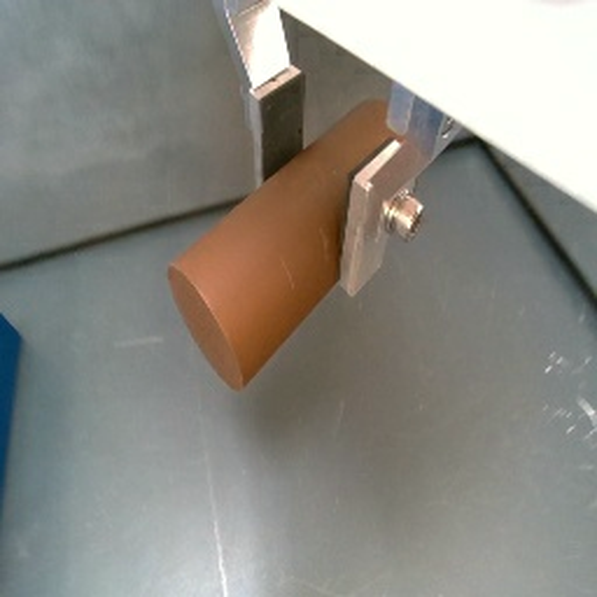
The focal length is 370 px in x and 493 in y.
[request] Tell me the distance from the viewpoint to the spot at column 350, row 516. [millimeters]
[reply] 180
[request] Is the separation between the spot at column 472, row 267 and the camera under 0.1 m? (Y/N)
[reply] N
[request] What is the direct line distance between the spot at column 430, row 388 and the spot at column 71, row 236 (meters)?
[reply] 0.244
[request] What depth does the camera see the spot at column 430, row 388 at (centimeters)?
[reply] 21.0
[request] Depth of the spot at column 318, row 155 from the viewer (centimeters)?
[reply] 14.5
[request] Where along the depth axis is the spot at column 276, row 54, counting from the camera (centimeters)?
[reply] 14.0
